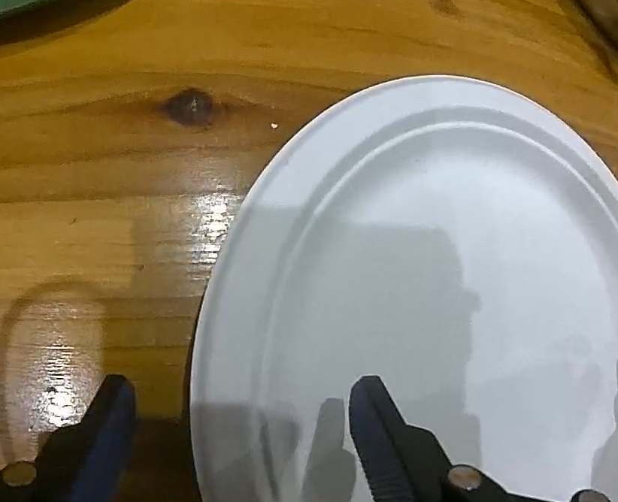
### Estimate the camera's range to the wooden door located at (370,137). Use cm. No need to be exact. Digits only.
Not in the image.

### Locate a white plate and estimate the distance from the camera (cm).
(435,302), 16 centimeters

